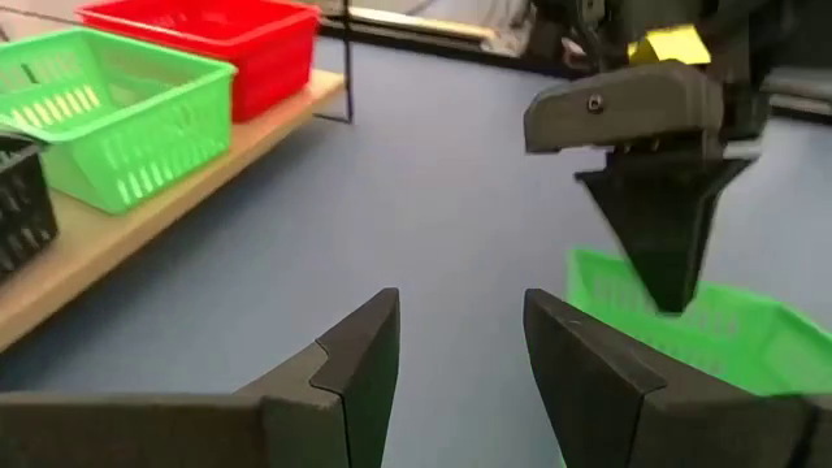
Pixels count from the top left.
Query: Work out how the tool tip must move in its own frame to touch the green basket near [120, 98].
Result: left 25.1 cm, then up 4.7 cm, then forward 25.4 cm
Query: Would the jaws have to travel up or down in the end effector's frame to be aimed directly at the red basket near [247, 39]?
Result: up
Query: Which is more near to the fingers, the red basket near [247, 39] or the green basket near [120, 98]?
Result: red basket
